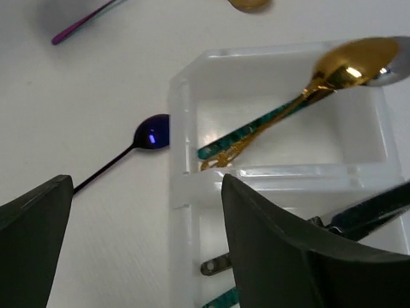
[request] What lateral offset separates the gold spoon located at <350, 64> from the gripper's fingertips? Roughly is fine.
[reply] 16 centimeters to the right
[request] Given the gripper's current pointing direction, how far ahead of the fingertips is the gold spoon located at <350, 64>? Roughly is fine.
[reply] around 15 centimeters
